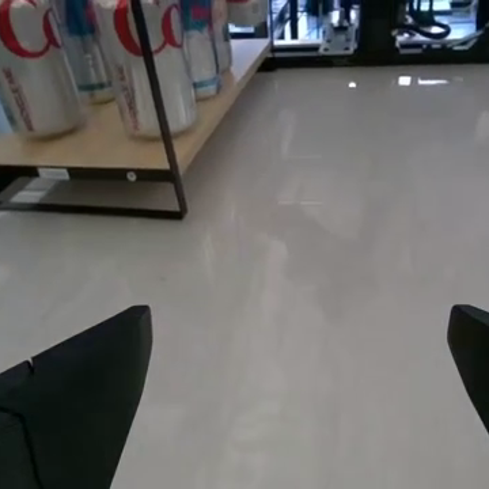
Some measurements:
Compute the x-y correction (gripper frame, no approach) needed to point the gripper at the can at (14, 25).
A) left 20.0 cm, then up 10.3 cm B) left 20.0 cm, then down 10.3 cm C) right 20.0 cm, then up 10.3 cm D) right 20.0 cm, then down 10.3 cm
A) left 20.0 cm, then up 10.3 cm
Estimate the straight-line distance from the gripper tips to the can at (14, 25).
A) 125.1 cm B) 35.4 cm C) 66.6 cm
B) 35.4 cm
